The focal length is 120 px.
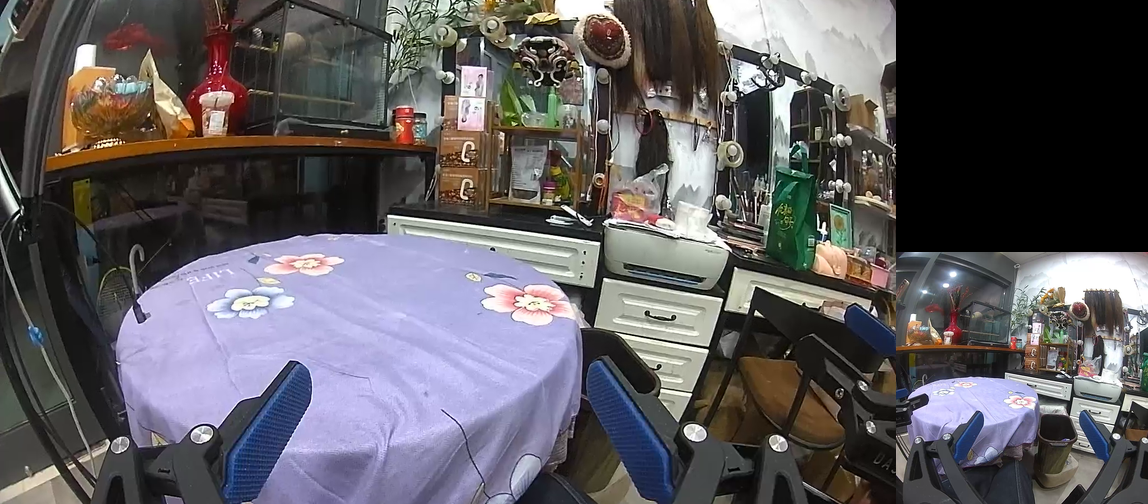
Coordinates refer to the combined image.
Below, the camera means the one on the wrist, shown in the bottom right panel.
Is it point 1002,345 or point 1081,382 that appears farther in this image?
point 1002,345

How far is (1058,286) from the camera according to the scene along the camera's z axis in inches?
46.53

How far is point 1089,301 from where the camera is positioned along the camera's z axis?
1.002 metres

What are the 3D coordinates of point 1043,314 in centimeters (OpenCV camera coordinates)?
(26.9, -84.5, 140.5)

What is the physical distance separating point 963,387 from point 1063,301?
55.98 inches

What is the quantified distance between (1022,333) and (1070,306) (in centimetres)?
80.9

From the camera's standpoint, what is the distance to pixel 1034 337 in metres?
1.413

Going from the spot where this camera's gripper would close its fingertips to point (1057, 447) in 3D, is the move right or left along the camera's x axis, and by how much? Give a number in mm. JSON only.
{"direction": "right", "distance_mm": 150}

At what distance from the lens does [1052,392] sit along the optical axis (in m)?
1.055

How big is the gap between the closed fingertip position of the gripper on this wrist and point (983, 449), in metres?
0.302

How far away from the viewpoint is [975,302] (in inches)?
40.64

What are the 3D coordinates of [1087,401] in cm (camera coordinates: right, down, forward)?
(53.4, 19.3, 86.2)

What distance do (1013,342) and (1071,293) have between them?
1023mm

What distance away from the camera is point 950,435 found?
7.1 cm

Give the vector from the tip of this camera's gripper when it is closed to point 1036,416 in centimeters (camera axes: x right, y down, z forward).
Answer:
(5.1, 13.3, 37.4)

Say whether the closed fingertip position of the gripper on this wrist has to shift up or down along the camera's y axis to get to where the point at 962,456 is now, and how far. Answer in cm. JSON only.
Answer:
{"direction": "down", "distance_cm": 2.2}

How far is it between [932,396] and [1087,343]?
1445mm

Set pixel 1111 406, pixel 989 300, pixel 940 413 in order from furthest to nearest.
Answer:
1. pixel 989 300
2. pixel 1111 406
3. pixel 940 413

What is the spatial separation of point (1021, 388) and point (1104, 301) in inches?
51.11

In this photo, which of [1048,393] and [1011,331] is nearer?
[1048,393]

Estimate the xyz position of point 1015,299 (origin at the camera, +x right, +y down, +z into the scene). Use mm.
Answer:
(-136, -1288, 1643)

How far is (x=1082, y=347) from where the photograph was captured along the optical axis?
113.3 cm

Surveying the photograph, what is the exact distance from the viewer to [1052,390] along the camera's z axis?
104.9 cm

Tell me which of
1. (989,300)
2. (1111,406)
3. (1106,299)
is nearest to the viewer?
(1111,406)

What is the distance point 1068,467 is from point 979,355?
218.5 cm

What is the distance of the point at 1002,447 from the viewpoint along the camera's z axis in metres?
0.341

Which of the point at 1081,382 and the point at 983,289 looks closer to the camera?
the point at 1081,382
